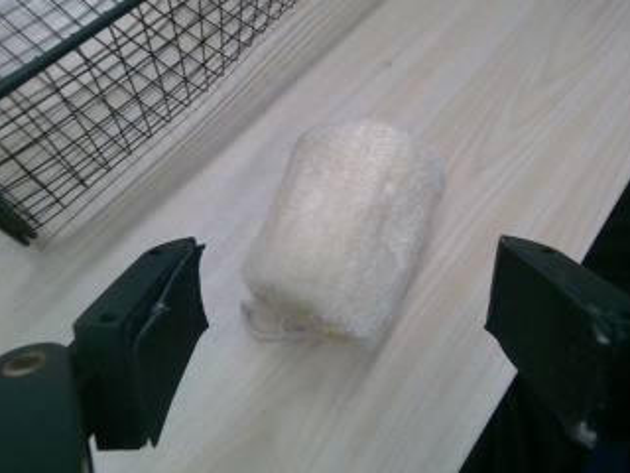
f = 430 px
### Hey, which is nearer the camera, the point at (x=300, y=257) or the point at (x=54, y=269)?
point at (x=300, y=257)

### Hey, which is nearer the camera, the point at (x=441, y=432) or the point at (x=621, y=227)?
point at (x=441, y=432)

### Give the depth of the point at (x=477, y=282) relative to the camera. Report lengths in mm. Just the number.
214

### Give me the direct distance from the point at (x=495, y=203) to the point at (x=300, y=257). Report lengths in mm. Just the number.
135

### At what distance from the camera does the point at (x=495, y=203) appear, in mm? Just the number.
231

